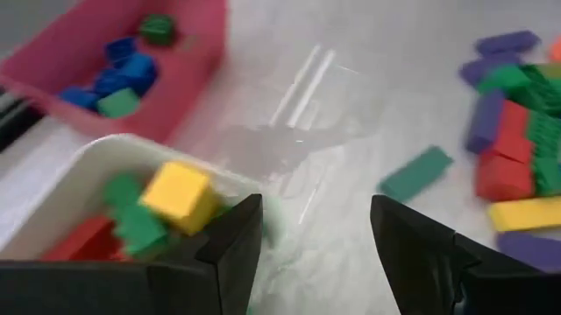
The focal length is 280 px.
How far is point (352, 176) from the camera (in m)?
0.273
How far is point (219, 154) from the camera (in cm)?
27.6
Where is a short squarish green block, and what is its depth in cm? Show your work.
Position in the image: (117, 105)
Endpoints: (100, 112), (137, 97)
Size in the image = sqrt((137 - 100)^2 + (112 - 97)^2) = 40 px
Actual size ≈ 3.5 cm
Depth = focal length * actual size / size in the image = 280 * 3.5 / 40 = 24.5 cm
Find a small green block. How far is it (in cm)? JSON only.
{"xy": [507, 79], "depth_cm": 30.5}
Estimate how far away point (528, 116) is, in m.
0.296
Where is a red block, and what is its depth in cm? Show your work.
Position in the image: (503, 176)
Endpoints: (504, 157), (504, 199)
Size in the image = 199 - 157 = 42 px
Actual size ≈ 3.8 cm
Depth = focal length * actual size / size in the image = 280 * 3.8 / 42 = 25.3 cm
